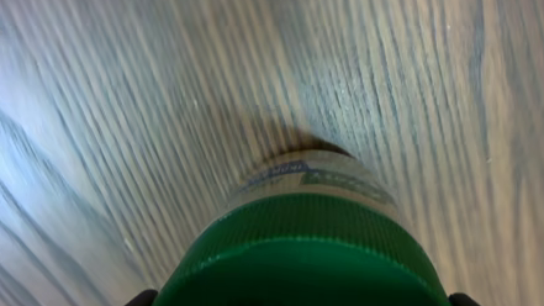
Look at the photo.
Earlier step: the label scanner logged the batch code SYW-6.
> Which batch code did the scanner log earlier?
SYW-6
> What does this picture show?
A container with a green ribbed lid is seen from above over a wood-grain surface, with small dark tips at the bottom edge on either side of it.
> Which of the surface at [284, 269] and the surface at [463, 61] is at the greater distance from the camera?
The surface at [463, 61]
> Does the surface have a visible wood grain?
Yes, it has a visible wood grain.
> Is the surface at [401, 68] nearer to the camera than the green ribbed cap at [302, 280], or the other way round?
The green ribbed cap at [302, 280]
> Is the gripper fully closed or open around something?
Open around an object
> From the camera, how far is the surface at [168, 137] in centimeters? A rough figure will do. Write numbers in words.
Fifteen centimetres
